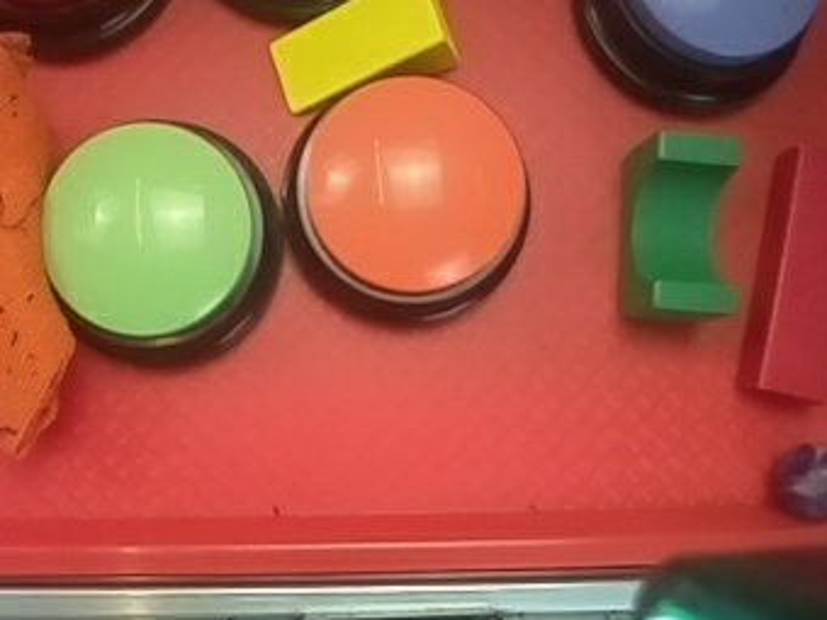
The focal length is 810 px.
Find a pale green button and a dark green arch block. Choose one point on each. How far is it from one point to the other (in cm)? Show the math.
Pale green button: at (152, 234), depth ≈ 25.7 cm
Dark green arch block: at (679, 229), depth ≈ 28.2 cm
Difference across the image ≈ 18.2 cm
Depth difference = 28.2 - 25.7 = 2.5 cm
Total distance = sqrt(difference across the image^2 + depth difference^2) = sqrt(18.2^2 + 2.5^2) = 18.4 cm
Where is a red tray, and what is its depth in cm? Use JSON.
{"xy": [395, 477], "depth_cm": 29.1}
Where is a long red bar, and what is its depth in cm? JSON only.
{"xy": [806, 268], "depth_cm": 28.0}
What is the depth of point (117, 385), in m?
0.291
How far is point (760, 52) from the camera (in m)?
0.265
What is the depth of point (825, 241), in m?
0.281
